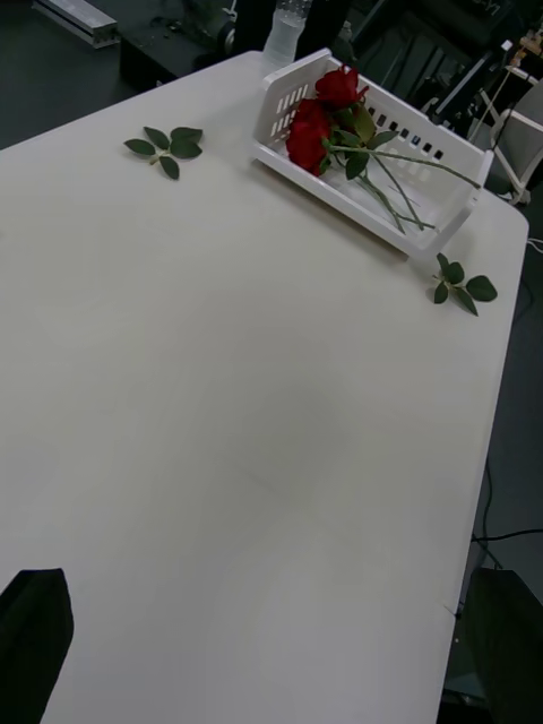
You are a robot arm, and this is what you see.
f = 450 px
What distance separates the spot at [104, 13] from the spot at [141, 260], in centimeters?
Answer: 266.5
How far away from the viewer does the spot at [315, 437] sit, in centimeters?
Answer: 47.9
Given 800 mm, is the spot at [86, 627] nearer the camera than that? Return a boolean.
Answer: True
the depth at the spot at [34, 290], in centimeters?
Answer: 46.8
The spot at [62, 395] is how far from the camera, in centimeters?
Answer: 41.5
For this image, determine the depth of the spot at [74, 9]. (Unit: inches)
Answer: 84.9
